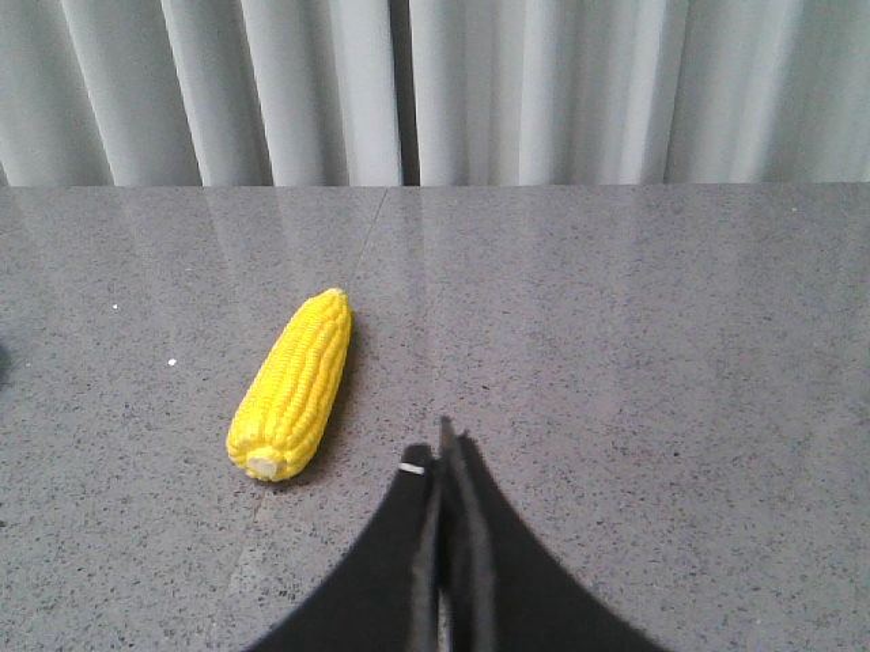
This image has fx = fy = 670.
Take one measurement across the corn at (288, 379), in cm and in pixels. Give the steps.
Physical size ≈ 4.8 cm
Opposite edges: (261, 368), (333, 399)
Size in the image = √((333 − 261)² + (399 − 368)²) = 78 px
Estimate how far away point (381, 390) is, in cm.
45.8
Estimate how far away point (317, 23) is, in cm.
70.9
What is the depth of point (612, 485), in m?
0.377
